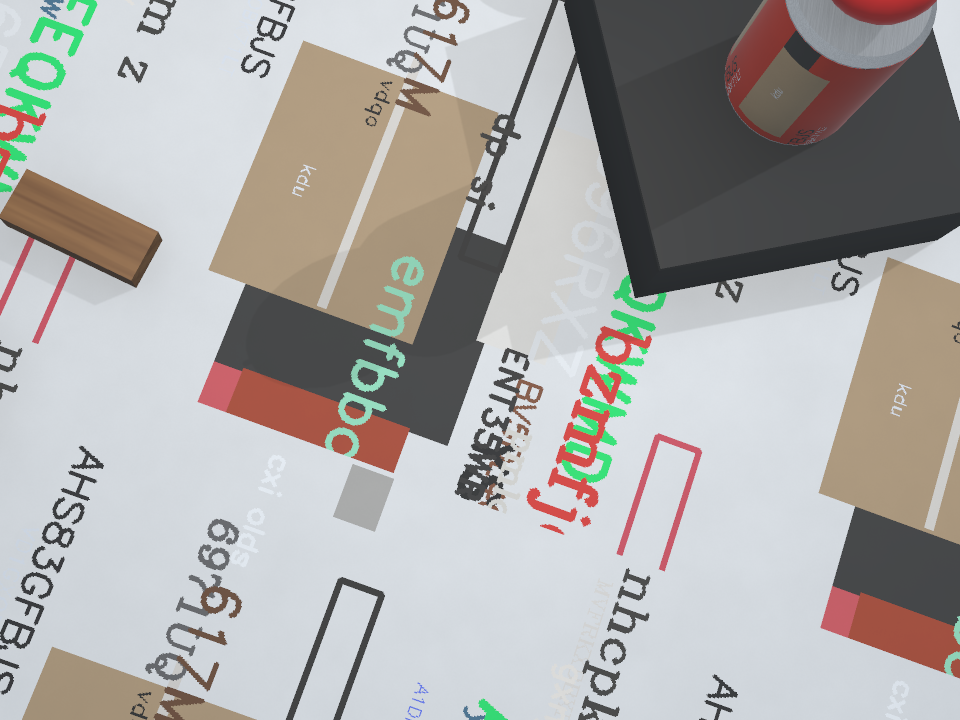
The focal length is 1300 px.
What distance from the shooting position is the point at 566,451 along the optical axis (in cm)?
73.0

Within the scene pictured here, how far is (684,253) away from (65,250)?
1.103 feet

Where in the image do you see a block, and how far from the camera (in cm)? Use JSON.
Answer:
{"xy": [81, 228], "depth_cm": 71.1}

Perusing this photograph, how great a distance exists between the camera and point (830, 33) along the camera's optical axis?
0.604 m

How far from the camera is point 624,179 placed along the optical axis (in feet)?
2.372

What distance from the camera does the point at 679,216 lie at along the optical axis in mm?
697

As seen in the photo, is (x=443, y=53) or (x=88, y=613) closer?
(x=88, y=613)

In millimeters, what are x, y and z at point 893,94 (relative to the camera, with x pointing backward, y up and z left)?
(-722, 147, -229)

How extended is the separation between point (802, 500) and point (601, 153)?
23.1 cm

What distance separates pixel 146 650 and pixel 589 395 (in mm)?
278

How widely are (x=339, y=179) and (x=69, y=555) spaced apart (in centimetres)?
25.5

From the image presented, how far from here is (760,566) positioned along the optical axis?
0.728 m

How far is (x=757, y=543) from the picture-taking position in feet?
2.396

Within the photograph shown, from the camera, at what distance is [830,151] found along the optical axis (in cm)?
71.2

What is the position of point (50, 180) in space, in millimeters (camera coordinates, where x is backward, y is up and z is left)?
(-715, 99, 236)

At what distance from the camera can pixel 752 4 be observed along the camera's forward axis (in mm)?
725

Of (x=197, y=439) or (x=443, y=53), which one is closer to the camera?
(x=197, y=439)
